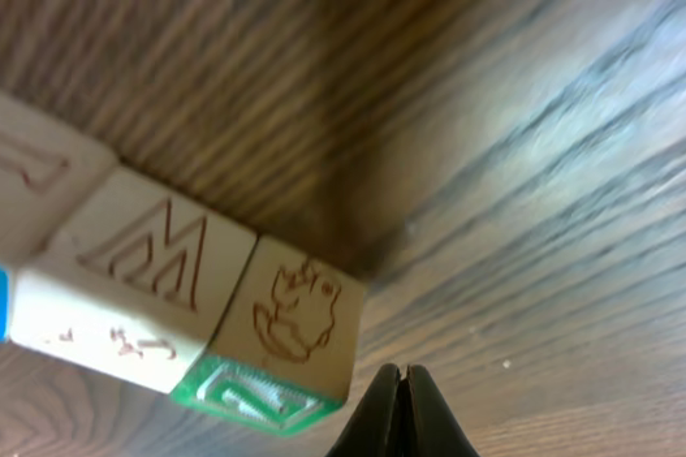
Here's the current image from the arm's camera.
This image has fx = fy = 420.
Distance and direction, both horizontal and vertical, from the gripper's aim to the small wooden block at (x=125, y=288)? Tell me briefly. 4.7 cm left and 3.2 cm up, then it's aligned.
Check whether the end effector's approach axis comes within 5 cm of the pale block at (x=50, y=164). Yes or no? no
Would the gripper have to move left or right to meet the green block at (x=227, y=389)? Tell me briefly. That's left.
